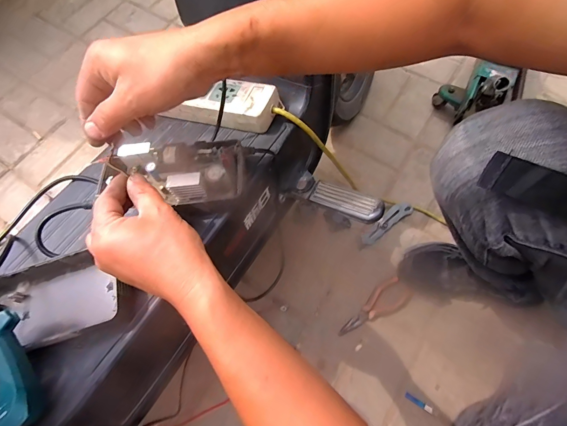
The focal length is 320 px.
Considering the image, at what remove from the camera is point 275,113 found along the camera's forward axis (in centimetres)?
41.7

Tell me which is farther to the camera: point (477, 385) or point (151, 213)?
point (477, 385)

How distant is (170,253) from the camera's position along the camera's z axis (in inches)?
9.84

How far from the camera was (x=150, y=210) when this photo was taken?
26.5 centimetres

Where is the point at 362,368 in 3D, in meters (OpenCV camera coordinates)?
(0.149, 0.291, 0.617)

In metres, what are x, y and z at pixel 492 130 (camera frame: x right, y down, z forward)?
(0.187, -0.074, 0.285)

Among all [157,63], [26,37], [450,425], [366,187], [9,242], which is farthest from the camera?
[26,37]

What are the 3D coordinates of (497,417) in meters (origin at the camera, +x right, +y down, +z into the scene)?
(0.215, 0.205, 0.332)

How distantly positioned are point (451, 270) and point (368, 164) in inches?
11.46

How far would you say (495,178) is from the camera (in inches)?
10.54

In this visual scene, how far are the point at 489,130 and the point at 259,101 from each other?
0.254 metres

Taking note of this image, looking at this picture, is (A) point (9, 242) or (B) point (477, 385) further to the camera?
(B) point (477, 385)

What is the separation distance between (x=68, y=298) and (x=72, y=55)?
0.843 meters

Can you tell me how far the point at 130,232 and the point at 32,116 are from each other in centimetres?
83.3

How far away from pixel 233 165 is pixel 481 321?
550 mm

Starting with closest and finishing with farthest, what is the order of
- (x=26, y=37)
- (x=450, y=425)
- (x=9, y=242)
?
1. (x=9, y=242)
2. (x=450, y=425)
3. (x=26, y=37)

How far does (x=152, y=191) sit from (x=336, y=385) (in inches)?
19.88

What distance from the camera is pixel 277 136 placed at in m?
0.417

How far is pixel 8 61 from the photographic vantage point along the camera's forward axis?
35.05 inches

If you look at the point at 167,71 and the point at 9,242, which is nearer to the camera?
the point at 167,71

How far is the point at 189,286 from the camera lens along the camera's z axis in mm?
250

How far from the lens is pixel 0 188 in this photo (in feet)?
2.486

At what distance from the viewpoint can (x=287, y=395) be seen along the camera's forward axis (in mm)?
240
